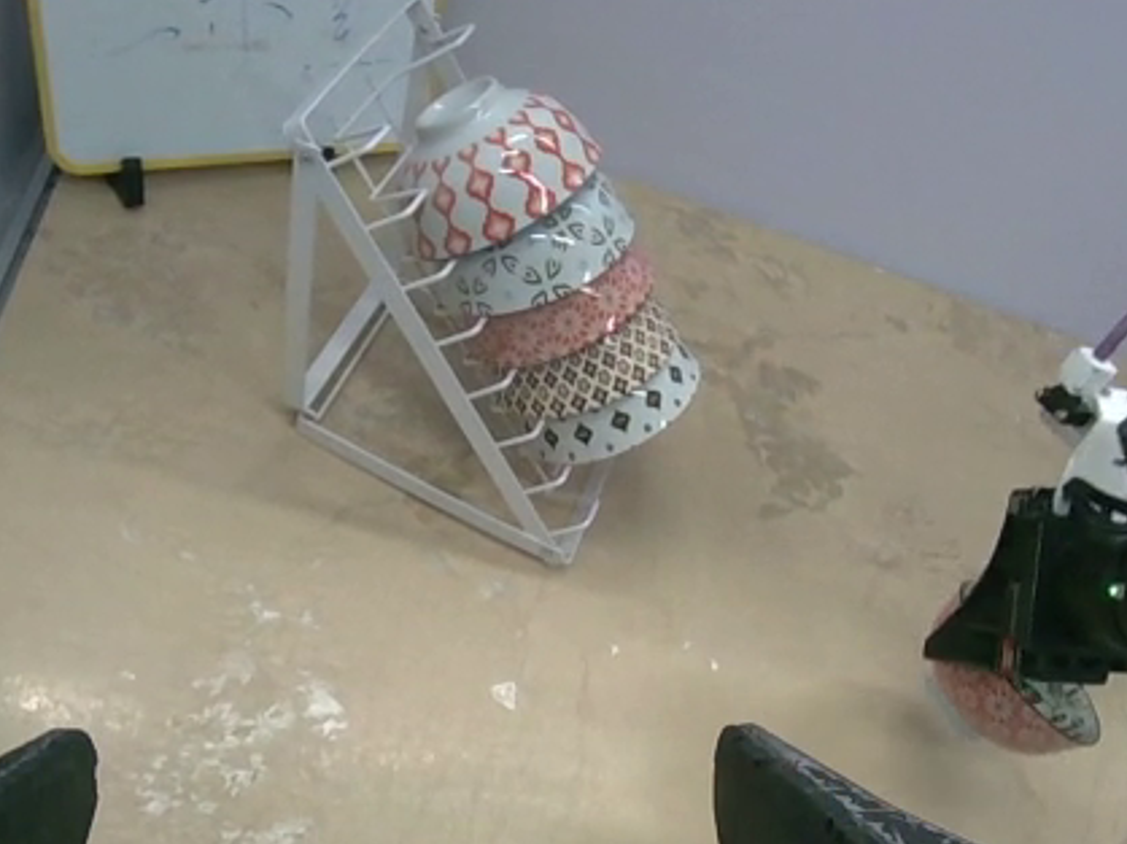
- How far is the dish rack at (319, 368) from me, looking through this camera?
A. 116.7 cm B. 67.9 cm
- B.
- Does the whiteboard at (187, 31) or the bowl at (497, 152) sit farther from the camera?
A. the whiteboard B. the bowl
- A.
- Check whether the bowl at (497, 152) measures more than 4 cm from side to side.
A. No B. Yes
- B.
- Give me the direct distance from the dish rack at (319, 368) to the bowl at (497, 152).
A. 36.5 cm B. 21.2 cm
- B.
